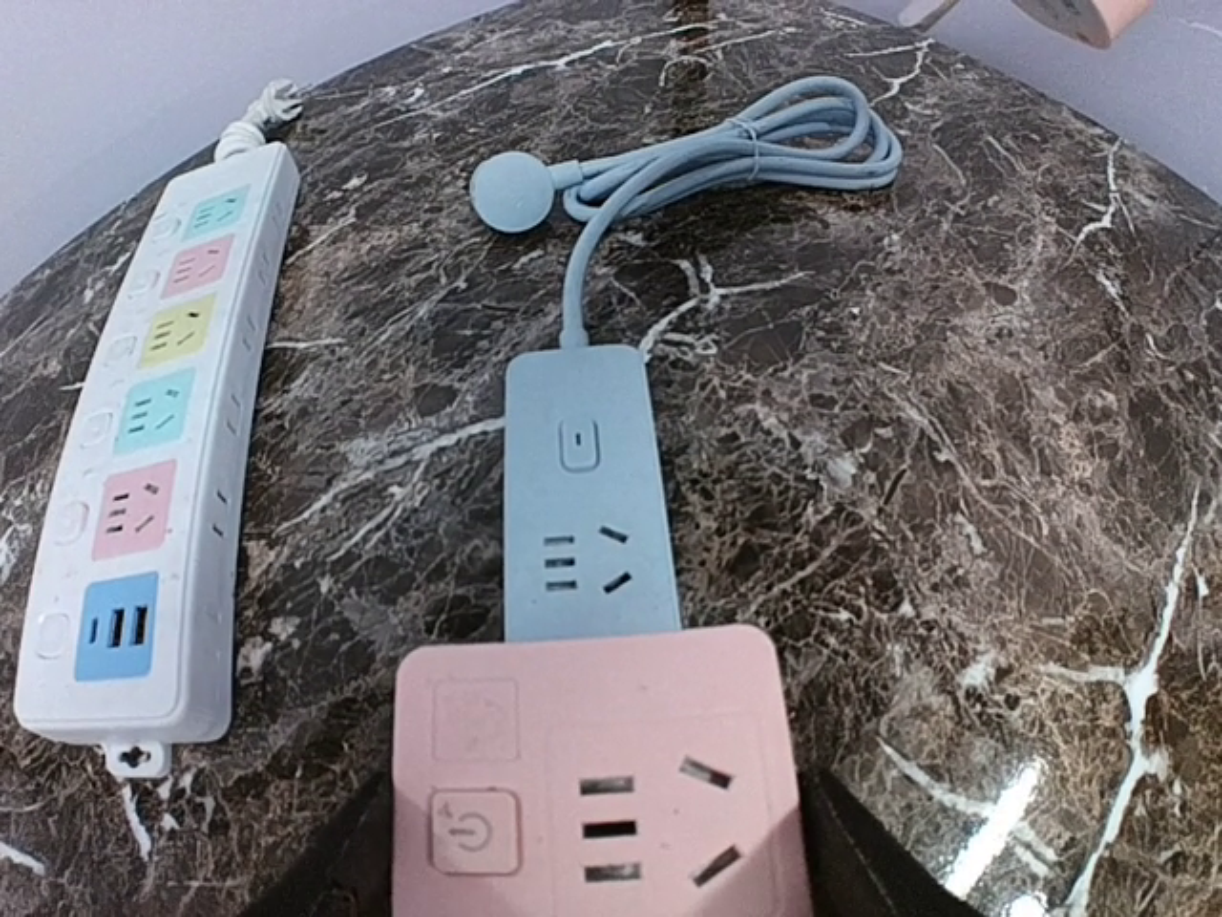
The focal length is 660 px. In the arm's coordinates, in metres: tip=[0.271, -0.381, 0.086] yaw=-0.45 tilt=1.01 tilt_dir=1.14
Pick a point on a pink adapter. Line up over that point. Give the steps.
Pink adapter: at (583, 778)
Spot straight below the gripper: (610, 808)
Offset right in the image: about -0.003 m
Offset up in the image: about 0.004 m
Image right, in the arm's axes = (cos(yaw), sin(yaw)) = (cos(-0.45), sin(-0.45)) = (0.900, -0.435)
Image up, in the arm's axes = (-sin(yaw), cos(yaw)) = (0.435, 0.900)
Move = offset right * image right + offset up * image up = -0.003 * (0.900, -0.435) + 0.004 * (0.435, 0.900) = (-0.001, 0.005) m
Target = tip + move = (0.271, -0.381) + (-0.001, 0.005) = (0.270, -0.376) m
Distance to move = sqrt((-0.001)^2 + 0.005^2) = 0.005 m
Already lined up (within 0.02 m)? 0.005 < 0.02, so yes
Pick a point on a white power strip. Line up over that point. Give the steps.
White power strip: at (125, 663)
Spot straight below the gripper: (610, 808)
Offset right in the image: about -0.144 m
Offset up in the image: about 0.031 m
Image right, in the arm's axes = (cos(yaw), sin(yaw)) = (cos(-0.45), sin(-0.45)) = (0.900, -0.435)
Image up, in the arm's axes = (-sin(yaw), cos(yaw)) = (0.435, 0.900)
Move = offset right * image right + offset up * image up = -0.144 * (0.900, -0.435) + 0.031 * (0.435, 0.900) = (-0.116, 0.091) m
Target = tip + move = (0.271, -0.381) + (-0.116, 0.091) = (0.155, -0.290) m
Distance to move = sqrt((-0.116)^2 + 0.091^2) = 0.147 m
Already lined up (within 0.02 m)? 0.147 >= 0.02, so no
